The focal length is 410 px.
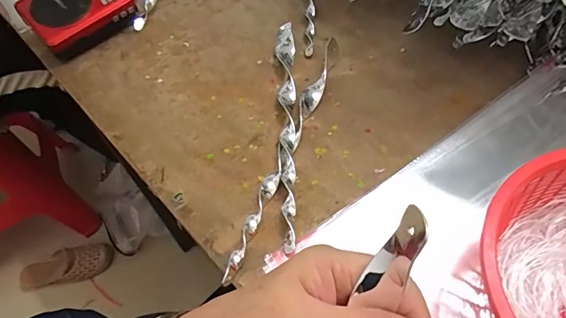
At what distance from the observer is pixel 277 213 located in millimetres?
368

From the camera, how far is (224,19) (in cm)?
53.9

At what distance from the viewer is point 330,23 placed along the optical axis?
0.520m

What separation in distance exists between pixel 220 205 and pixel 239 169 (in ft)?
0.136

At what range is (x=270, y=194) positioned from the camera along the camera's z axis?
378 mm

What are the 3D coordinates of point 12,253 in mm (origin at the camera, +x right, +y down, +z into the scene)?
(-782, 273, 1197)

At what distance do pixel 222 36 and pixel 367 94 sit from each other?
0.656 ft

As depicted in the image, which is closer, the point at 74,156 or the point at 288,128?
the point at 288,128

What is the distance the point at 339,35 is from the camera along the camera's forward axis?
19.68 inches

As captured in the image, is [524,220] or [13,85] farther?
[13,85]

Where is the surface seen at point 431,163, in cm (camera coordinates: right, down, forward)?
(13.4, 0.4, 37.5)

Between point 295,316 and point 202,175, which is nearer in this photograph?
point 295,316

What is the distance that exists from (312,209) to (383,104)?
0.145 meters

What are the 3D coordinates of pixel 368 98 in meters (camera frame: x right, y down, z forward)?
(0.091, -0.065, 0.442)

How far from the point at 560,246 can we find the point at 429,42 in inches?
10.52

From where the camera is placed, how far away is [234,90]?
464 mm

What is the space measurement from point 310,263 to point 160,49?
1.277 feet

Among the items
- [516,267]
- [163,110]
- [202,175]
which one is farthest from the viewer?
[163,110]

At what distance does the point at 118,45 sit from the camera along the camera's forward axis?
0.518 meters

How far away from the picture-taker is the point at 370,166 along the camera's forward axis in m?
0.392

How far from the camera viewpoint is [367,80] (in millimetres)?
457

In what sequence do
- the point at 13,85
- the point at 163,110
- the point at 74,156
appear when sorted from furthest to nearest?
the point at 74,156, the point at 13,85, the point at 163,110

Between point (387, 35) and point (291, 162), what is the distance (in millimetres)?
223
